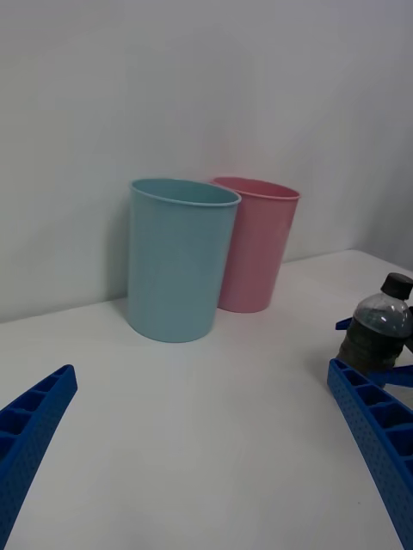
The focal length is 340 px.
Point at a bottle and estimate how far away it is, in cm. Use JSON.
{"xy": [379, 331], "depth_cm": 41.3}
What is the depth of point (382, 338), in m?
0.41
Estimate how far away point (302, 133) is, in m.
0.71
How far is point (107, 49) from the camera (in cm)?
41.3
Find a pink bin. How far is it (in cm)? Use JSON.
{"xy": [253, 246], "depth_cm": 55.2}
